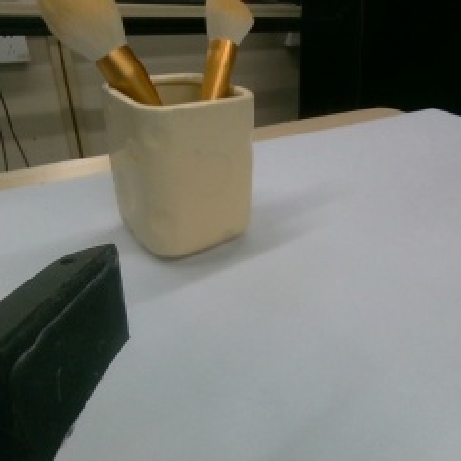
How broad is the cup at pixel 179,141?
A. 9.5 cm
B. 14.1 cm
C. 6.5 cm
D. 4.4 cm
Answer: A.
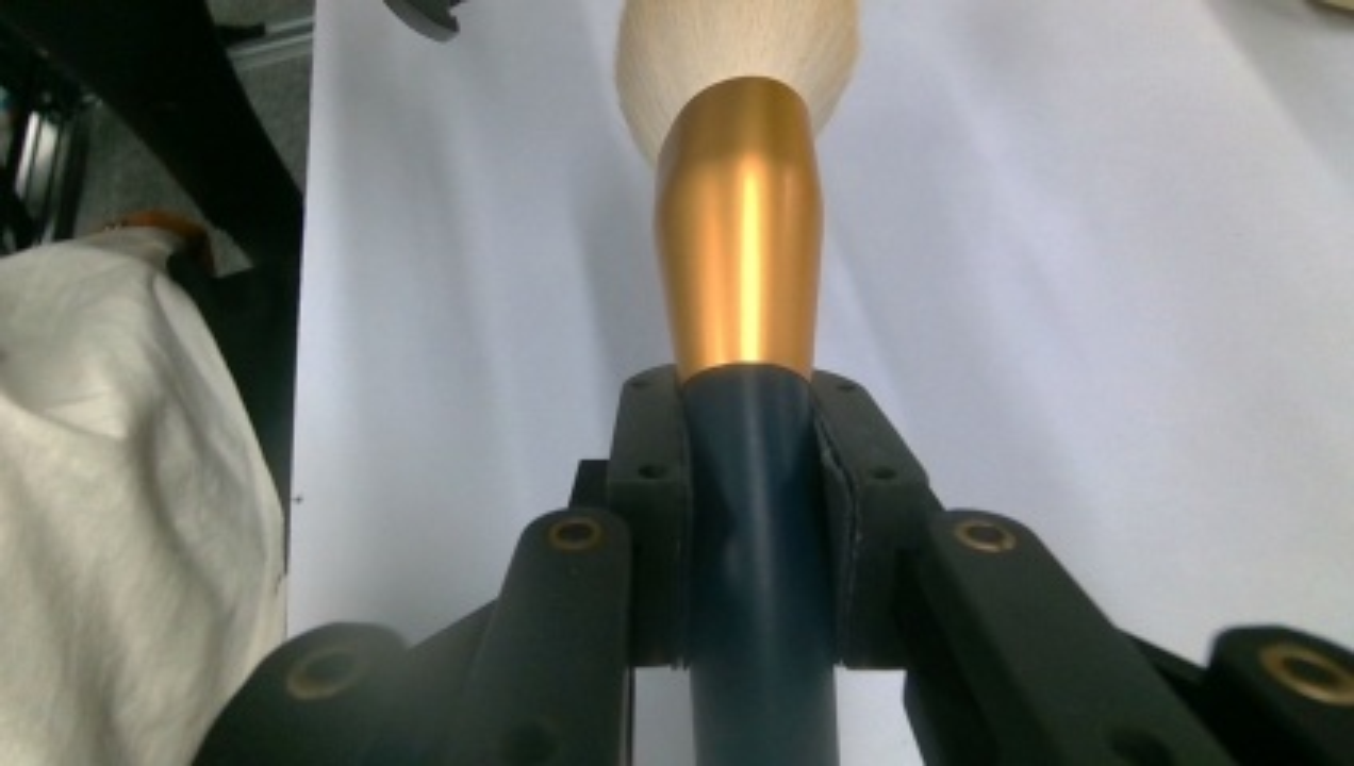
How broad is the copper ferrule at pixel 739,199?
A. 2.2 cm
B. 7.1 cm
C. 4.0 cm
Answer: A.
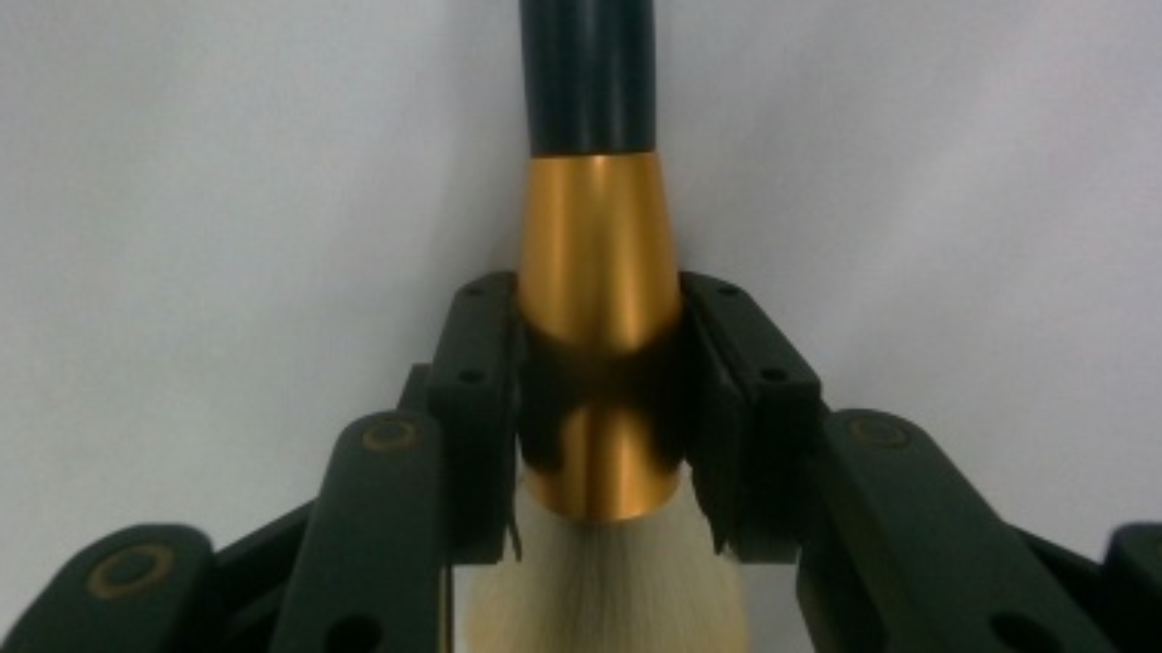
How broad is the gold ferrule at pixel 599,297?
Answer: 1.8 cm.
